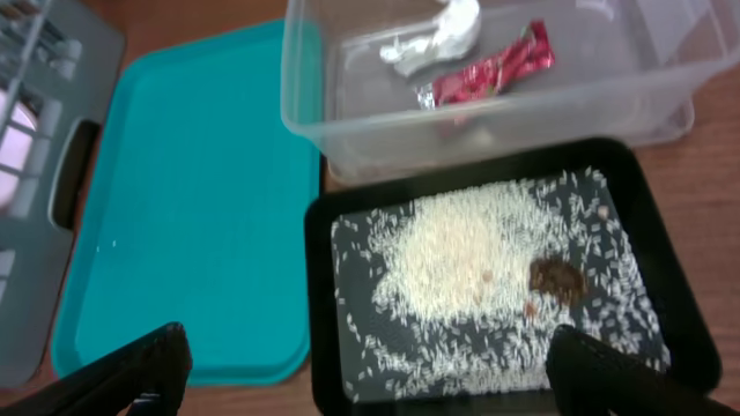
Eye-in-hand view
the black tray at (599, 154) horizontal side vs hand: right
